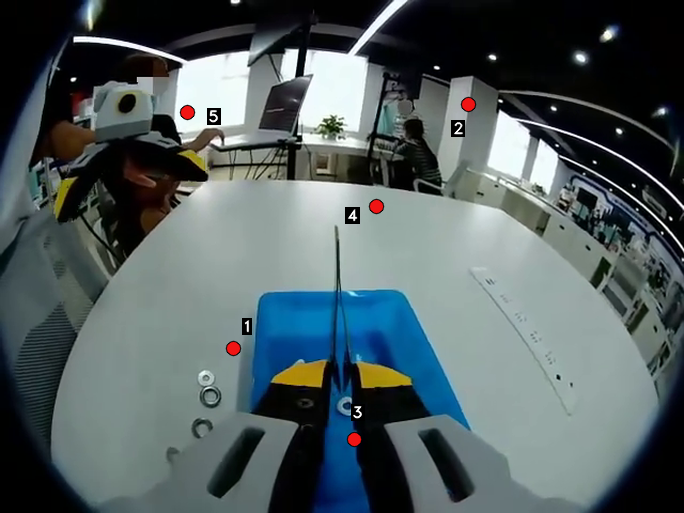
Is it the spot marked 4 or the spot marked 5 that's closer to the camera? spot marked 4
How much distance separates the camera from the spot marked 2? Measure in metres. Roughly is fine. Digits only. 2.7
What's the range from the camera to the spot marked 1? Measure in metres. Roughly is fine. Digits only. 0.2
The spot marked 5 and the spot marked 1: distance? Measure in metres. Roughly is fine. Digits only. 4.9
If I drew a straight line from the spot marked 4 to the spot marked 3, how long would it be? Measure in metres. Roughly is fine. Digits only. 0.5
